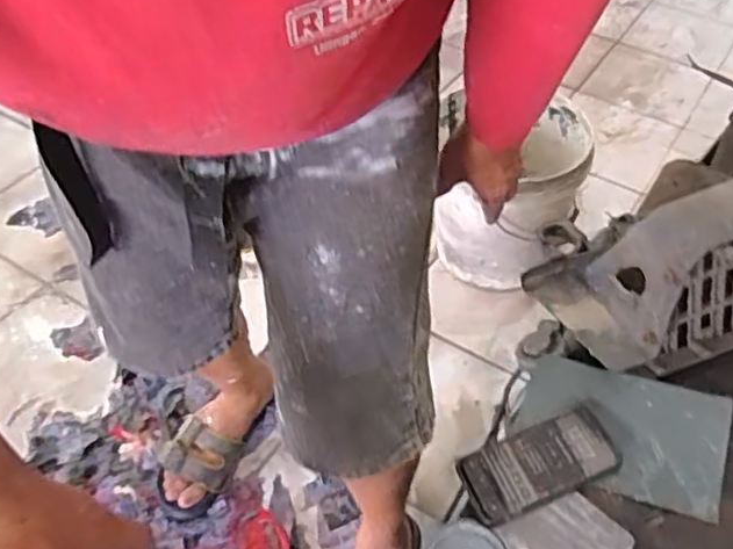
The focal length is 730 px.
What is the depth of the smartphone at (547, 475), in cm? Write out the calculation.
Edge pixels: (468, 499), (607, 435)
Real size across the line of sight ≈ 16.6 cm
Size in pixels = √((607 - 468)² + (499 - 435)²) = 153 px
Distance = focal length · real size / size in pixels = 730 · 16.6 / 153 = 79.2 cm
